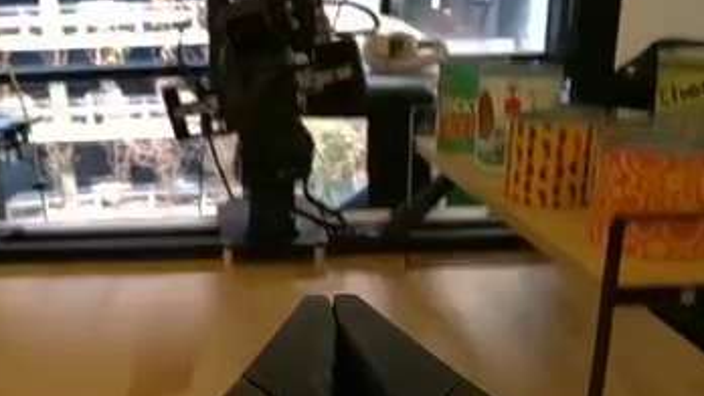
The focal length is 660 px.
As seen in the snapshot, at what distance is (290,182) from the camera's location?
2.532ft

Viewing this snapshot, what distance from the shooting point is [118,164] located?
3246mm

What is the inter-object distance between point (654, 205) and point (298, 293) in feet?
1.281

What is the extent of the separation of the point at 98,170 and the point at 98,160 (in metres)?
0.052

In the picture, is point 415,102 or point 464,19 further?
point 464,19

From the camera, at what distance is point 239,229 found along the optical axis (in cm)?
78.6

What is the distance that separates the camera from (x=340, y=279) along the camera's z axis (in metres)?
0.712

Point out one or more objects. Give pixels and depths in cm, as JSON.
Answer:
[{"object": "thin dark leg", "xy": [603, 324], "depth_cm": 33.8}]

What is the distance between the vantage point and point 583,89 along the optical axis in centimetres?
75.9

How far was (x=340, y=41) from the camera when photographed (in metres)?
0.574

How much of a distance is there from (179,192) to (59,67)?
34.88 inches

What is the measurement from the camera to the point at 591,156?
451 millimetres

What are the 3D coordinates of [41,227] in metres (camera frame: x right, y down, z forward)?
(-0.407, 0.038, 0.811)

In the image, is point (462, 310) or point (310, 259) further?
point (310, 259)

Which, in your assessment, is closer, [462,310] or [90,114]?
[462,310]

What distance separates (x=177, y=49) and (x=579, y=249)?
312.1 cm

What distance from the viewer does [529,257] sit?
31.16 inches

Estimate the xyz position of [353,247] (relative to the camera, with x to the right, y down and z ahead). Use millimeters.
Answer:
(-2, 59, 788)
